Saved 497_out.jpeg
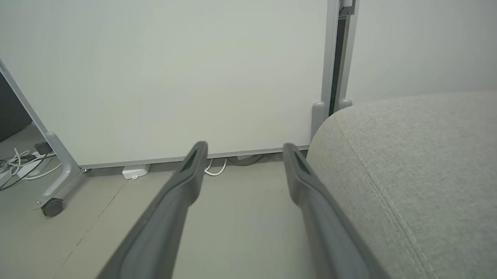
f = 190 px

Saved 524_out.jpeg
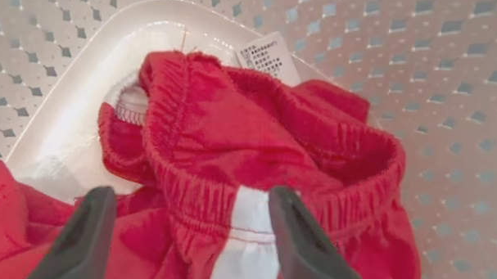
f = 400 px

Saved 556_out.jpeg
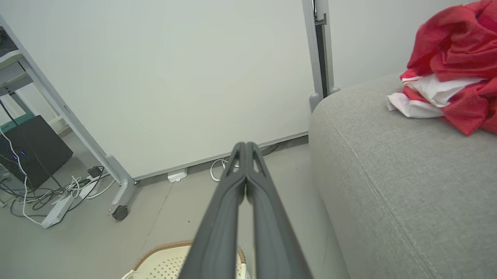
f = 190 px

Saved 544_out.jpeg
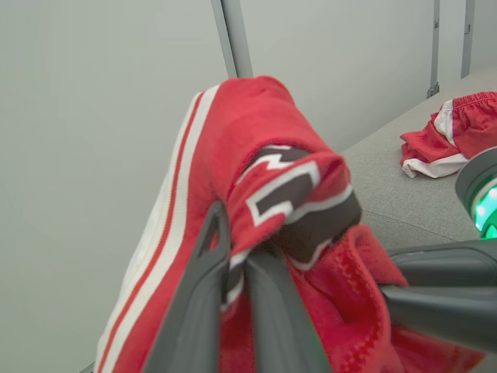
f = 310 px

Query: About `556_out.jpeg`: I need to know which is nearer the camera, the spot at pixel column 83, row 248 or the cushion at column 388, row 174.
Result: the cushion at column 388, row 174
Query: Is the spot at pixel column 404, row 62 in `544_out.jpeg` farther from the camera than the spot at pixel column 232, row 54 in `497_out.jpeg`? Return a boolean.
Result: true
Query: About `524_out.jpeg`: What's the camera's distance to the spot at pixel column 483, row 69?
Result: 6.0 in
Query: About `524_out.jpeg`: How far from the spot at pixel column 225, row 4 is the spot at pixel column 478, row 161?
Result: 5.2 in
